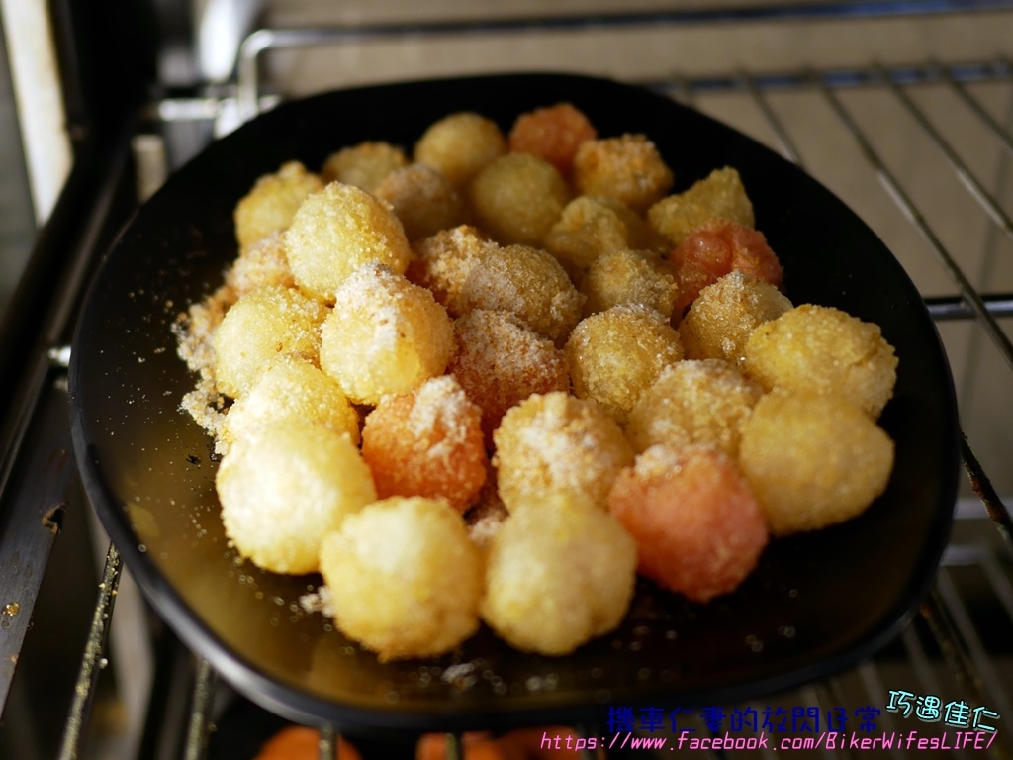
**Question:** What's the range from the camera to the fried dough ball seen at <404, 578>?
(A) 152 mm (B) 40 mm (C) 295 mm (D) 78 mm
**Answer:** (C) 295 mm

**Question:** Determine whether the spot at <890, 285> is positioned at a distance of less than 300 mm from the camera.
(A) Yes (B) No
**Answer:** (B) No

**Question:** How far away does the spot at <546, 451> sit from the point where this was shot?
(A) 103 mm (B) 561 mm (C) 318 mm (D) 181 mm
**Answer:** (C) 318 mm

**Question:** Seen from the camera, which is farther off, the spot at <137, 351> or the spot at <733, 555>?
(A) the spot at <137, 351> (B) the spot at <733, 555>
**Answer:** (A) the spot at <137, 351>

